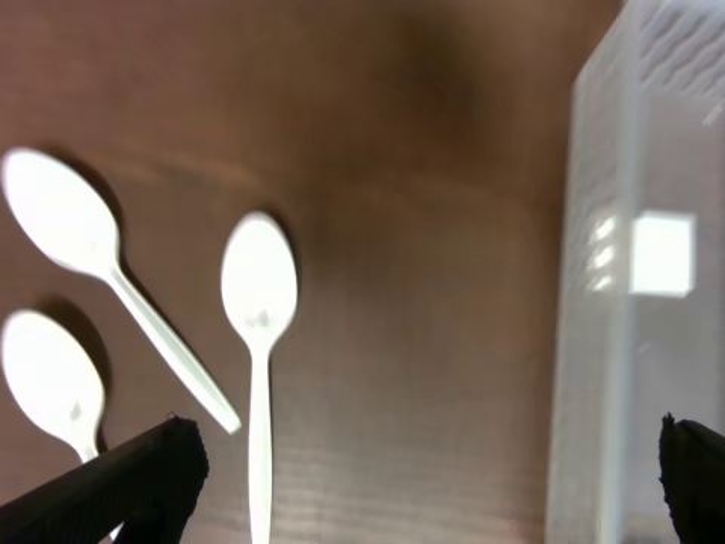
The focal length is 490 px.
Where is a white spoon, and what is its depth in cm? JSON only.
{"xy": [55, 384], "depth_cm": 24.1}
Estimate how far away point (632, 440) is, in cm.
28.3
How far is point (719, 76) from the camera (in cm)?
27.8
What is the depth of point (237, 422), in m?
0.26
